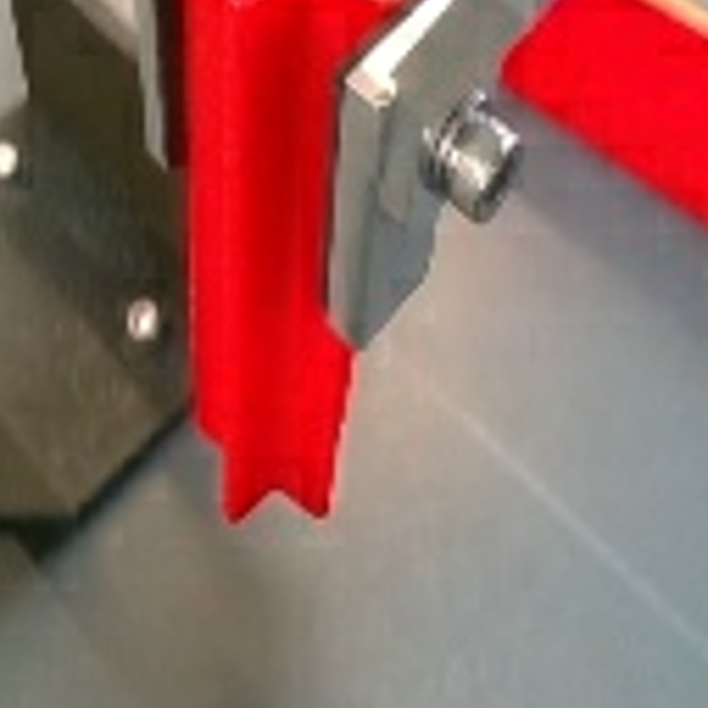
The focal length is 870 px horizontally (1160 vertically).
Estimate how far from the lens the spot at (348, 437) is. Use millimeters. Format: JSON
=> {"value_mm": 256}
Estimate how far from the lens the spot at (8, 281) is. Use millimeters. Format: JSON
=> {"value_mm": 264}
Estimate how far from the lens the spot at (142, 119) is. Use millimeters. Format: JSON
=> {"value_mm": 253}
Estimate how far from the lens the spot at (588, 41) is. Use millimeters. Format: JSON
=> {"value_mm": 306}
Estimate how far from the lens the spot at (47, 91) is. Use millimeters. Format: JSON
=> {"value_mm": 292}
